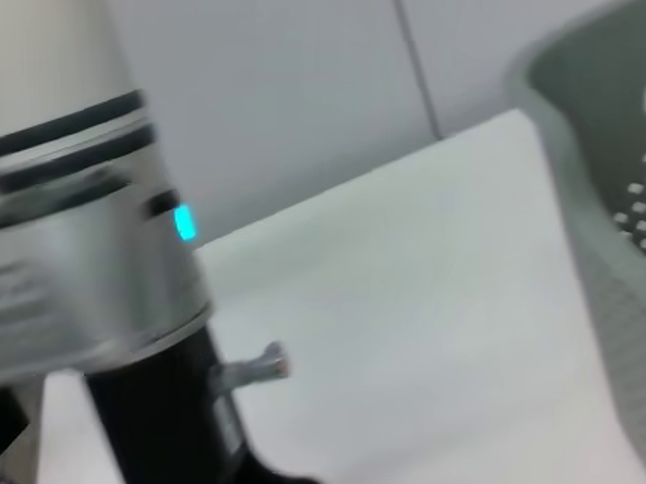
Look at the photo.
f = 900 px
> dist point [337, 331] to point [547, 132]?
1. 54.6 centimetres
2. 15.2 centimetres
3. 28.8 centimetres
3.
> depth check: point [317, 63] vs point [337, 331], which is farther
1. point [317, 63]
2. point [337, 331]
1.
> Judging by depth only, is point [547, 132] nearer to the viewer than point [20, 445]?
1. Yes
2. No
1.
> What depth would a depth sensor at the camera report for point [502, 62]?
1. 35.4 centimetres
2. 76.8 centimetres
2.
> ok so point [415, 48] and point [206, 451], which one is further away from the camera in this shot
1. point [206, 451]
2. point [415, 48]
2.
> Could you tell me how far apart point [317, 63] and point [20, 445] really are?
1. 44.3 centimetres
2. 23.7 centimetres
1.
